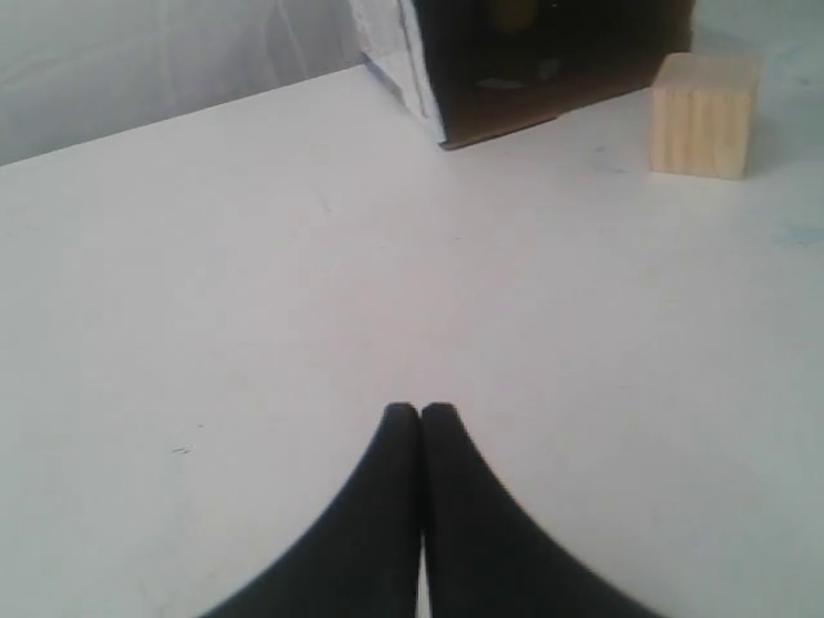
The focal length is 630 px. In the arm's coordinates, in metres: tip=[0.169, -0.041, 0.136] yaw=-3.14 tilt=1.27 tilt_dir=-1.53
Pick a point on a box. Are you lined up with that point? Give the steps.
Box: at (401, 52)
Spot straight below the gripper: below the picture
Gap right in the picture ~ -0.016 m
Gap up in the picture ~ 0.434 m
Picture right, in the arm's axes = (cos(yaw), sin(yaw)) = (cos(-3.14), sin(-3.14)) = (-1.000, -0.002)
Picture up, in the arm's axes = (-sin(yaw), cos(yaw)) = (0.002, -1.000)
Move = gap right * picture right + gap up * picture up = -0.016 * (-1.000, -0.002) + 0.434 * (0.002, -1.000) = (0.017, -0.434) m
Target = tip + move = (0.169, -0.041) + (0.017, -0.434) = (0.186, -0.475) m
Distance to move = sqrt(0.017**2 + (-0.434)**2) = 0.434 m
Lined up (within 0.02 m)? 0.434 >= 0.02, so no
